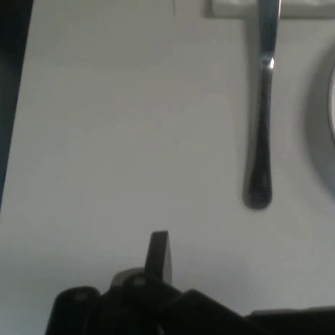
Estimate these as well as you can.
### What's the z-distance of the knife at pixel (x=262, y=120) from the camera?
35.1 cm

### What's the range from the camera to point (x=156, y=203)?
36.7 cm

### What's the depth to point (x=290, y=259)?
34.5 cm

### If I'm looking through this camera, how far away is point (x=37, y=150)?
39.0 cm

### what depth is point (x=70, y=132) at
38.7 cm

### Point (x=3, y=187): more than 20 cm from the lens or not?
yes

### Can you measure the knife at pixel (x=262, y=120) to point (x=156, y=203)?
11.0 cm

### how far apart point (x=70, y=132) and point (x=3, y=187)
8.0 cm

